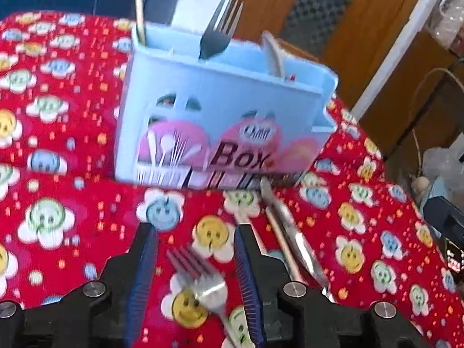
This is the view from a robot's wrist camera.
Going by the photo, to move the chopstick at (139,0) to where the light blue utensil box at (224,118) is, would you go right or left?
right
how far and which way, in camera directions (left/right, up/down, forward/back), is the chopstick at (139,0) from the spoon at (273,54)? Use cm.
left by 10.5 centimeters, up by 3.0 centimeters, back by 3.6 centimeters
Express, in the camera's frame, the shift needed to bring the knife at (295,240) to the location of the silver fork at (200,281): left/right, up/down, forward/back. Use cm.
left by 7.9 centimeters, down by 1.0 centimeters, back by 5.4 centimeters
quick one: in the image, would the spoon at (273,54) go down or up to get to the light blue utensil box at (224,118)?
down
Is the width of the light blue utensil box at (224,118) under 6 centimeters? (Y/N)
N
